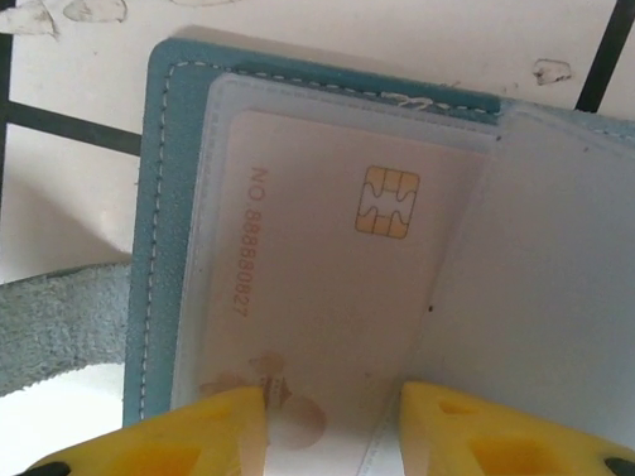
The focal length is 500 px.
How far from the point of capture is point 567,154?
8.1 cm

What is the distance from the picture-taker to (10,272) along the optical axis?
97 millimetres

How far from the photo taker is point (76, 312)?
93 millimetres

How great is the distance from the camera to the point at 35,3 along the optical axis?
8.2 centimetres

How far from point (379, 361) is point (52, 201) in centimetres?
6.7

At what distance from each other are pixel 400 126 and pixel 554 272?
0.036 m

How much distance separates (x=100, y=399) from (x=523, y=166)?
0.312ft

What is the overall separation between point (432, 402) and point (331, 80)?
0.179 feet

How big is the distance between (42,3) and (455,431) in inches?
3.71

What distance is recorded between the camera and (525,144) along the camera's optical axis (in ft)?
0.264

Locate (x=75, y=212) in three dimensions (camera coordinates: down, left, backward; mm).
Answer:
(-5, 45, -93)

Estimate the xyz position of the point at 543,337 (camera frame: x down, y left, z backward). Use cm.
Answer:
(1.7, -4.0, -8.7)

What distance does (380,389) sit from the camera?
3.61 inches

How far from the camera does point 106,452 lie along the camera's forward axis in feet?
0.224

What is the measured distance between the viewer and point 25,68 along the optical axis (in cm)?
8.6

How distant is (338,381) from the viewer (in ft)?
0.300

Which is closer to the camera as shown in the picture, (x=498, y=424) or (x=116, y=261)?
(x=498, y=424)

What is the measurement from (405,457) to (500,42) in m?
0.075

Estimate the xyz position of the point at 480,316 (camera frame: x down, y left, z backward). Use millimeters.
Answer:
(14, -29, -87)

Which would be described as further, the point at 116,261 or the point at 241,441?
the point at 116,261
